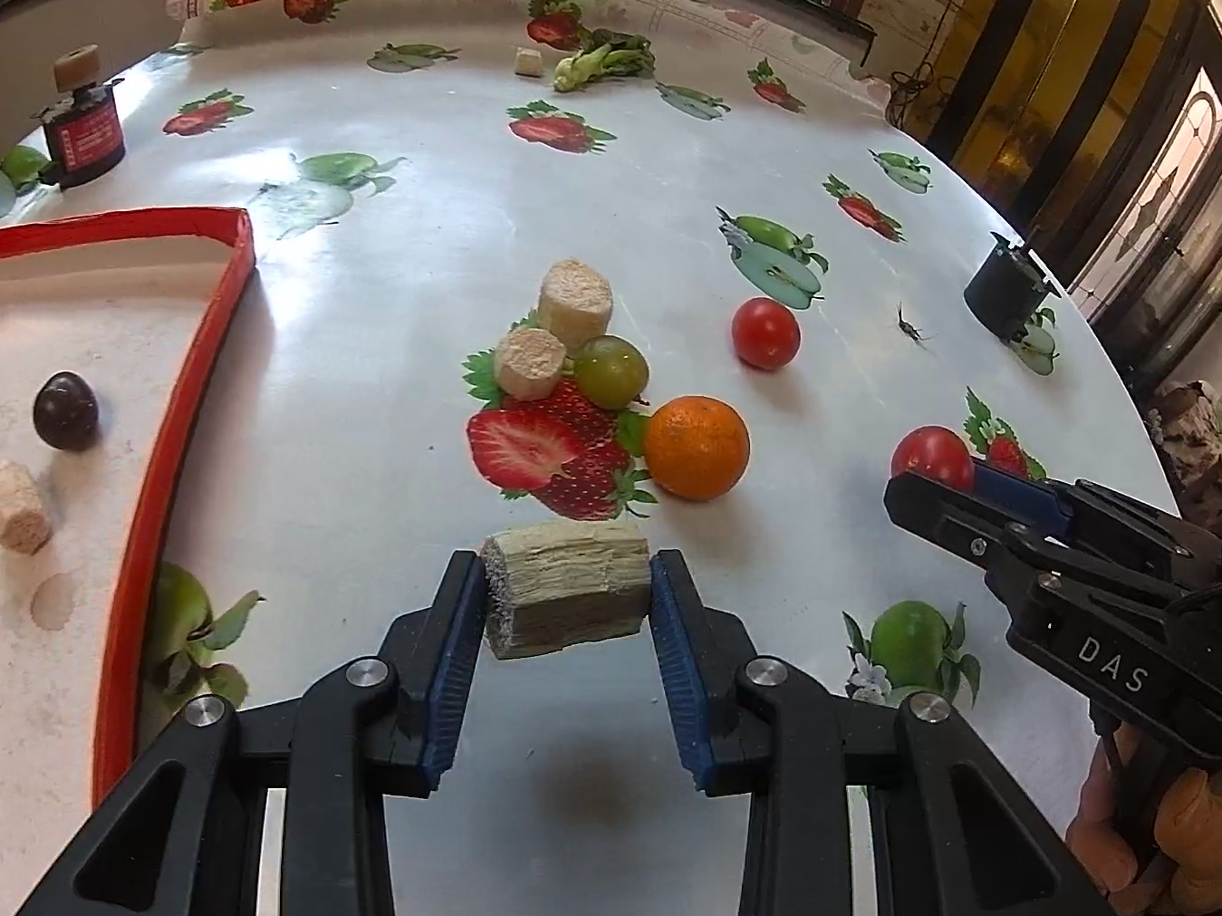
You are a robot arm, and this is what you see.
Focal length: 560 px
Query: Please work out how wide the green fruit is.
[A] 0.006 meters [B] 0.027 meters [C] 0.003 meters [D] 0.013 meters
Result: [B] 0.027 meters
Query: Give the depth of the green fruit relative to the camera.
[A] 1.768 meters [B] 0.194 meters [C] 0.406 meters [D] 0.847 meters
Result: [B] 0.194 meters
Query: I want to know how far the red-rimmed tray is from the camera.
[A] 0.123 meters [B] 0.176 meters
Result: [B] 0.176 meters
